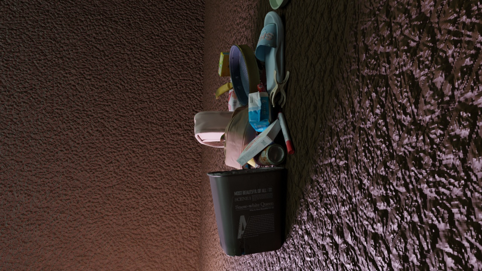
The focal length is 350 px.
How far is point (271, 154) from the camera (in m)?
0.96
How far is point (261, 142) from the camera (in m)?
0.97
